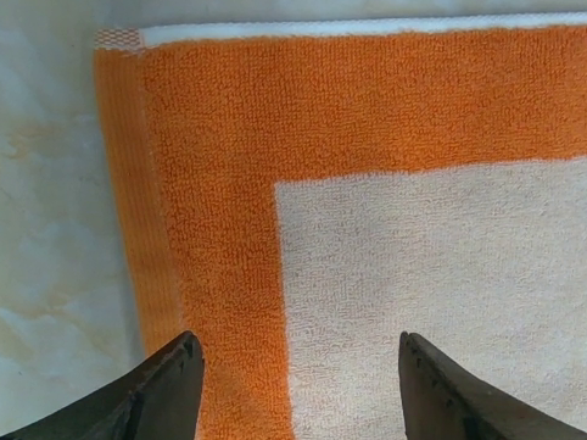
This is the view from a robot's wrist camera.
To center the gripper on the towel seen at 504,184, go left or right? right
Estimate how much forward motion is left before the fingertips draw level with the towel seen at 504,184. 7.8 centimetres
